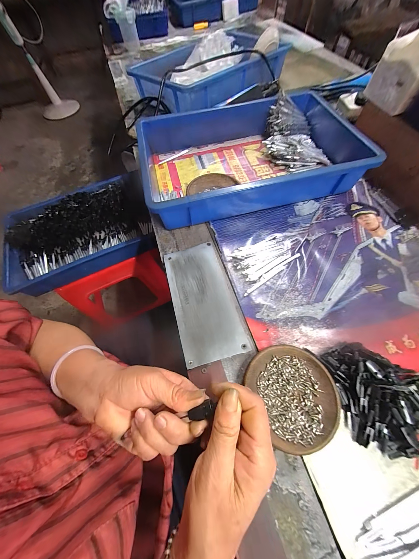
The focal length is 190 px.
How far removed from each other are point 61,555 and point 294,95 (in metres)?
0.792

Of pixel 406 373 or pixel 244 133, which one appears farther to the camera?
pixel 244 133

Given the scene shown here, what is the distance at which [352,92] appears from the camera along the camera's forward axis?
0.525 meters

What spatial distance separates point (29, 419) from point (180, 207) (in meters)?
0.316

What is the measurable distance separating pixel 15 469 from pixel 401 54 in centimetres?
74.2

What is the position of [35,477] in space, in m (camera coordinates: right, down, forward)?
(-0.168, 0.191, 0.184)

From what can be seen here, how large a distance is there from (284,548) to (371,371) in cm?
21.1

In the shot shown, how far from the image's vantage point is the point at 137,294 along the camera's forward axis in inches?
40.95

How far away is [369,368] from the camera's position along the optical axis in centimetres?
24.6

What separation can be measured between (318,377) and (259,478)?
0.510 ft

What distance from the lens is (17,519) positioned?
0.147 metres

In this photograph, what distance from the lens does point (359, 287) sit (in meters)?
0.312

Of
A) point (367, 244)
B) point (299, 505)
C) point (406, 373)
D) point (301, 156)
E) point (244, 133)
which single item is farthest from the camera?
point (244, 133)

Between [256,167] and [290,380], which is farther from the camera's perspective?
[256,167]

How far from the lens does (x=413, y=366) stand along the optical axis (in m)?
0.262

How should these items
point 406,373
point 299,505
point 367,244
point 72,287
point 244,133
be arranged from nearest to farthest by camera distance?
point 299,505, point 406,373, point 367,244, point 244,133, point 72,287

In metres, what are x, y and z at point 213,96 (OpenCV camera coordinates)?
(0.011, -0.517, 0.540)

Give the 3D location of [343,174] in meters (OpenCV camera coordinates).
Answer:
(0.244, -0.191, 0.348)

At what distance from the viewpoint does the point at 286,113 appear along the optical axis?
0.452m

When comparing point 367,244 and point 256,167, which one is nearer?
point 367,244

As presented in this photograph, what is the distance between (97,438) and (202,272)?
0.267 metres

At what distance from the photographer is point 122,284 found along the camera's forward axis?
1.013m

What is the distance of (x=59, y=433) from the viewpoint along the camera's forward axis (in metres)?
0.205
